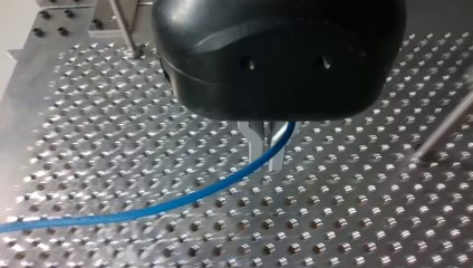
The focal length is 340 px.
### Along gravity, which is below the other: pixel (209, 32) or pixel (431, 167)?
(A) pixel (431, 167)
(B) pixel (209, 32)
A

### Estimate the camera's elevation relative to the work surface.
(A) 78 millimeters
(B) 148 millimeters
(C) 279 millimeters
C

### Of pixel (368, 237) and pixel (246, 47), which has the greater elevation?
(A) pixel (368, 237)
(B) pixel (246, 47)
B

